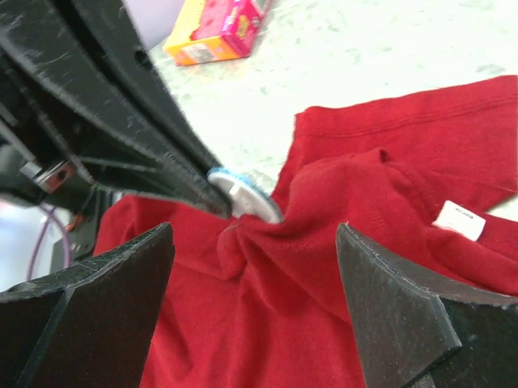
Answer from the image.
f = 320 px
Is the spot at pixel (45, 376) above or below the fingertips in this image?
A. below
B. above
A
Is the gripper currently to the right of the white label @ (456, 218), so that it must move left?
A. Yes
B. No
B
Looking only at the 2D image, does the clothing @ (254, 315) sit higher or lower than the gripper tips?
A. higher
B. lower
B
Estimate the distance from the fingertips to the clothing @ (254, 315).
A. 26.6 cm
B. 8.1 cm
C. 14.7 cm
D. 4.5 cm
C
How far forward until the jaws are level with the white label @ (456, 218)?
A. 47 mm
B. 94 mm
A
